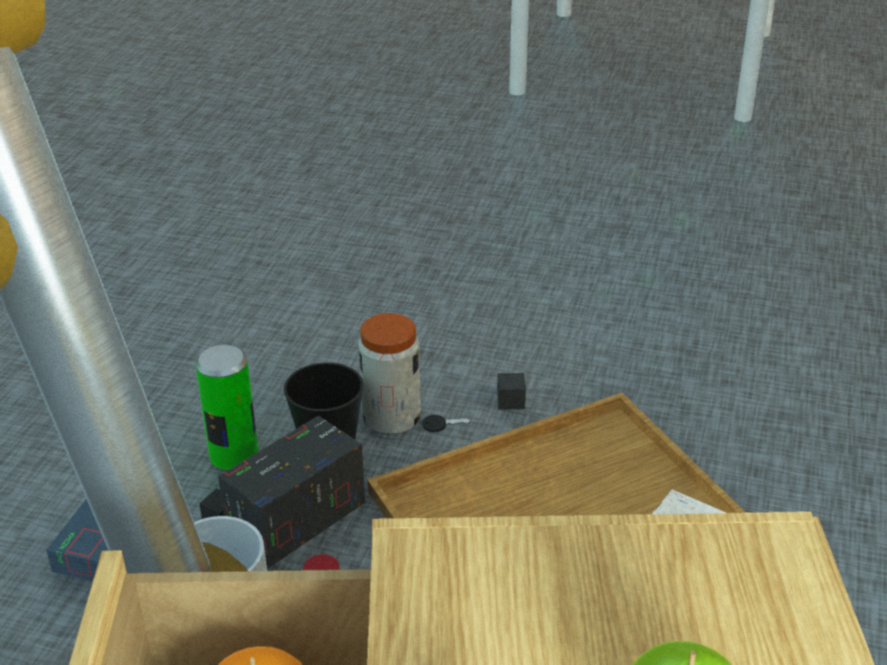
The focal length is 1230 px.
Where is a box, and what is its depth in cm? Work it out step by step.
Position in the image: (296, 487)
Edges: (246, 520), (360, 444)
Apparent size = √((360 − 246)² + (520 − 444)²) = 137 px
True size ≈ 13.5 cm
Depth = focal length × true size / apparent size = 1230 × 13.5 / 137 = 121.2 cm
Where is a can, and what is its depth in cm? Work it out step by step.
Position in the image: (226, 405)
Edges: (203, 411), (252, 403)
Apparent size = √((252 − 203)² + (411 − 403)²) = 50 px
True size ≈ 5.1 cm
Depth = focal length × true size / apparent size = 1230 × 5.1 / 50 = 125.5 cm
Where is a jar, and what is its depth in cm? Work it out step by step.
Position in the image: (390, 373)
Edges: (388, 313), (390, 433)
Apparent size = √((390 − 388)² + (433 − 313)²) = 120 px
True size ≈ 13.4 cm
Depth = focal length × true size / apparent size = 1230 × 13.4 / 120 = 137.3 cm
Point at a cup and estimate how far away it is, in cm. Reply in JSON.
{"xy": [325, 394], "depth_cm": 135.8}
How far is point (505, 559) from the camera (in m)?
0.732
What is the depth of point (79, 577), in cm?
118.8
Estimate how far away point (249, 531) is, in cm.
113.3
